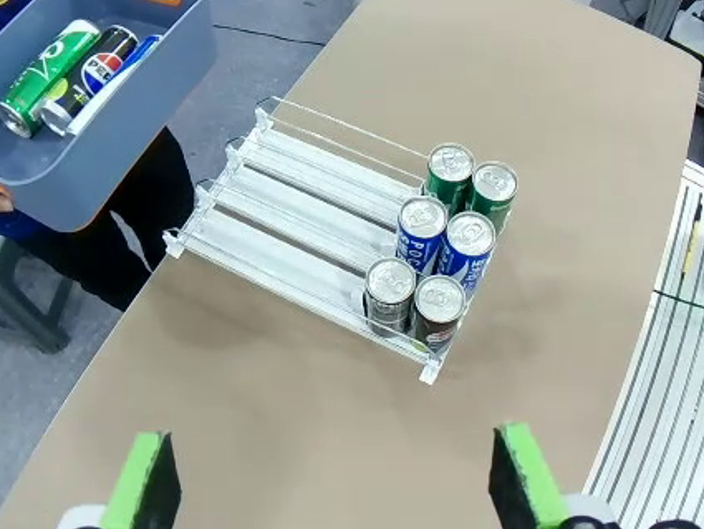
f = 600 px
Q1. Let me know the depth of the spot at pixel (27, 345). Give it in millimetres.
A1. Looks like 1613mm.

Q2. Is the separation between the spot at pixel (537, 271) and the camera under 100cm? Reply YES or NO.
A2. YES

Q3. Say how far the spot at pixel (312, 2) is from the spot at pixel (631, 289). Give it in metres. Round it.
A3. It's about 1.92m.

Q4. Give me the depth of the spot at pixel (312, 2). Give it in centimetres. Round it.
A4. It's roughly 223cm from the lens.

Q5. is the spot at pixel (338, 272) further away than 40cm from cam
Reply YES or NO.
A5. YES

